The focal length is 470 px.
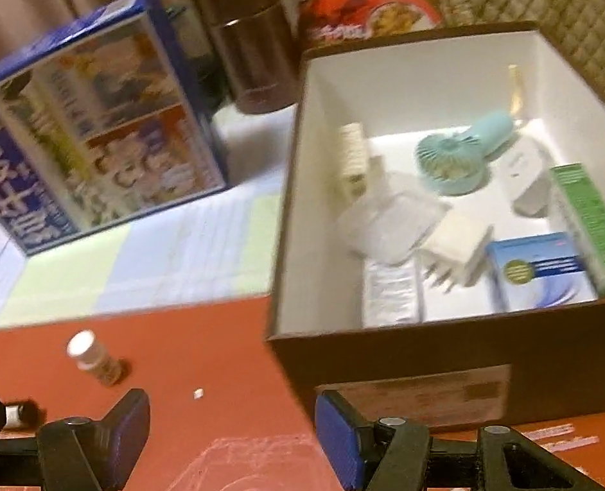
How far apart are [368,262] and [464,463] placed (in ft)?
0.987

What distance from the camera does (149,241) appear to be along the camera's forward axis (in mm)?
489

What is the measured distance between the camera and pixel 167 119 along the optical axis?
0.447 m

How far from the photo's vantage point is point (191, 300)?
41.2 cm

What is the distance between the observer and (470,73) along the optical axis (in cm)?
45.1

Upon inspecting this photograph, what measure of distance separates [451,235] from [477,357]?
6.26 inches

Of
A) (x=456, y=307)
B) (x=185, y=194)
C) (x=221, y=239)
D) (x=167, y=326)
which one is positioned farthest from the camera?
(x=185, y=194)

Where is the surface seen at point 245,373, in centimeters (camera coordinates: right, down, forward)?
(-4.2, 9.5, 34.7)

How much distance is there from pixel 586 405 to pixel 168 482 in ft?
0.913

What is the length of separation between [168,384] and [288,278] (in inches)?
6.53

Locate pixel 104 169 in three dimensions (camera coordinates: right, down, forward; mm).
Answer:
(-205, -83, 471)

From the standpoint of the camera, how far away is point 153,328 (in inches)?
15.78

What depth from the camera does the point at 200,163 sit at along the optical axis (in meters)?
0.490

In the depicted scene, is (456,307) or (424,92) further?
(424,92)

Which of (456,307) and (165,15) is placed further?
(165,15)

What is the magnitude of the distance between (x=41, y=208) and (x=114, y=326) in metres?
0.187

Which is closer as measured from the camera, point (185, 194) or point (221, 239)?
point (221, 239)

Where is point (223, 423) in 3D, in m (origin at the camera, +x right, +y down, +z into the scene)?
(-0.054, 0.125, 0.318)

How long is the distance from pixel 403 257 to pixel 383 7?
0.342 meters

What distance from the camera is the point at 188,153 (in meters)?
0.478

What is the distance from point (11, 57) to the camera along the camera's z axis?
0.418 metres

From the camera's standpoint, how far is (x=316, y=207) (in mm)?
348

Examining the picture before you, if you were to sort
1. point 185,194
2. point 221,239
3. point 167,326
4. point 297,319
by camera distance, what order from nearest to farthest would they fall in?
point 297,319, point 167,326, point 221,239, point 185,194
